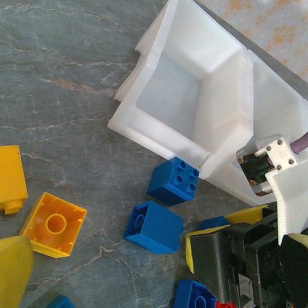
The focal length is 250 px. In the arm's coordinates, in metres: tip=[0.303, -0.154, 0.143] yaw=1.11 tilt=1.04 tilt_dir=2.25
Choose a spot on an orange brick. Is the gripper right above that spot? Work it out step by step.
Orange brick: at (54, 224)
Spot straight below the gripper: (57, 263)
Gap right in the picture ≈ -0.015 m
Gap up in the picture ≈ 0.022 m
Picture right, in the arm's axes = (cos(yaw), sin(yaw)) = (cos(1.11), sin(1.11)) = (0.445, 0.896)
Picture up, in the arm's axes = (-sin(yaw), cos(yaw)) = (-0.896, 0.445)
Move = gap right × picture right + gap up × picture up = -0.015 × (0.445, 0.896) + 0.022 × (-0.896, 0.445) = (-0.026, -0.004) m
New position = tip + move = (0.303, -0.154) + (-0.026, -0.004) = (0.277, -0.158) m
Length of the move = √((-0.026)² + (-0.004)²) = 0.026 m
Lined up (within 0.02 m)? 0.026 ≥ 0.02, so no
